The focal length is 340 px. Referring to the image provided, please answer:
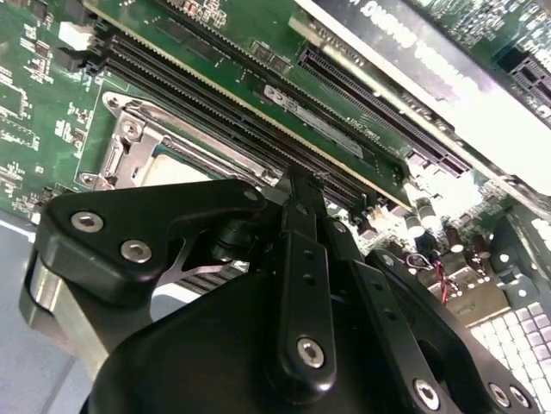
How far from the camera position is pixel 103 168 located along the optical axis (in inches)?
6.88

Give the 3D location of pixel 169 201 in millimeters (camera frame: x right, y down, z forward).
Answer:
(-28, -1, 89)

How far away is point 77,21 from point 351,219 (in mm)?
141

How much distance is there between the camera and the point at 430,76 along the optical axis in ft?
0.217

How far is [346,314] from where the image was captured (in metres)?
0.088

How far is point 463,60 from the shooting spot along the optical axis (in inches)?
2.52

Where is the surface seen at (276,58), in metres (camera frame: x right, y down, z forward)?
(0.001, -0.058, 0.135)

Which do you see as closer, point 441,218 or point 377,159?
point 377,159

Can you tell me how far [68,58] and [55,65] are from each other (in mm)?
30

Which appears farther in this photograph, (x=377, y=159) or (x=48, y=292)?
(x=377, y=159)

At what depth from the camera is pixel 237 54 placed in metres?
0.131

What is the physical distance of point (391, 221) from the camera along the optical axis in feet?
0.540

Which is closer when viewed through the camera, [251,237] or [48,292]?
[48,292]

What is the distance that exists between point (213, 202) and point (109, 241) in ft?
0.112

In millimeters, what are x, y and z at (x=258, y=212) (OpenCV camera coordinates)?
(-5, 2, 108)

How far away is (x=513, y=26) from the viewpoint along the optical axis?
0.119 metres

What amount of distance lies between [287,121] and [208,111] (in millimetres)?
46

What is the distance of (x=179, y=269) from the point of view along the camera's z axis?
0.316ft

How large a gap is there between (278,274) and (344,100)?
90mm

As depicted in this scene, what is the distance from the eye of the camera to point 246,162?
6.64 inches

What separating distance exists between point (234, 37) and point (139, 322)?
10.9cm

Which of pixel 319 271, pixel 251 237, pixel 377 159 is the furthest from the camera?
pixel 377 159

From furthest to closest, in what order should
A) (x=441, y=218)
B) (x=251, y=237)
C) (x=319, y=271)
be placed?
(x=441, y=218)
(x=251, y=237)
(x=319, y=271)
